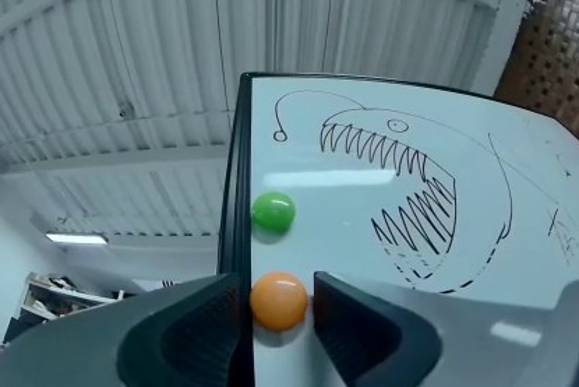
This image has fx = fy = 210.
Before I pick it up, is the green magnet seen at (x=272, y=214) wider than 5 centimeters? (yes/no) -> no
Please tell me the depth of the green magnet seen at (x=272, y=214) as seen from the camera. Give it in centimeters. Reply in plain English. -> Measured from the camera, the green magnet seen at (x=272, y=214) is 13.7 centimeters away.
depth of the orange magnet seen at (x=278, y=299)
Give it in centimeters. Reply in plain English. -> The estimated depth of the orange magnet seen at (x=278, y=299) from the camera is 10.8 centimeters.
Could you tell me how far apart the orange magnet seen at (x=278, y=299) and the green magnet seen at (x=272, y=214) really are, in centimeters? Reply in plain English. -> A straight line from the orange magnet seen at (x=278, y=299) to the green magnet seen at (x=272, y=214) would be 5.3 centimeters long.
